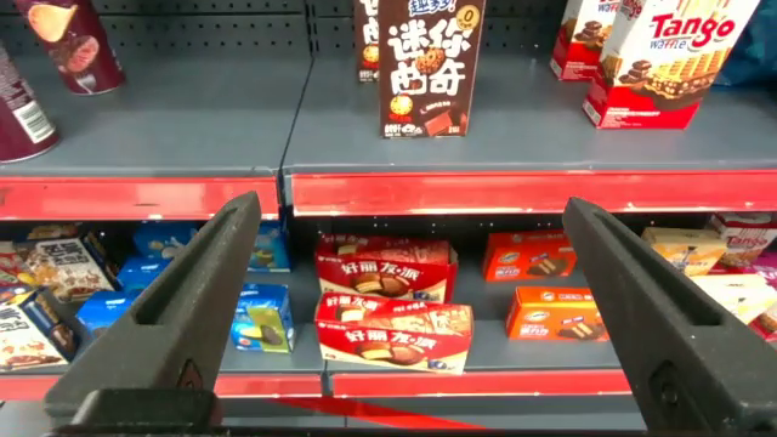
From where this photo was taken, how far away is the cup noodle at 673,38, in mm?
377 mm
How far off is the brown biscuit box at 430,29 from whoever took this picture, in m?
0.351 m
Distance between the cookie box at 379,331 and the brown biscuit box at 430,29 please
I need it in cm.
42.8 cm
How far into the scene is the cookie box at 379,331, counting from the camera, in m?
0.603 m
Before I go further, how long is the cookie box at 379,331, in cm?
23.9 cm
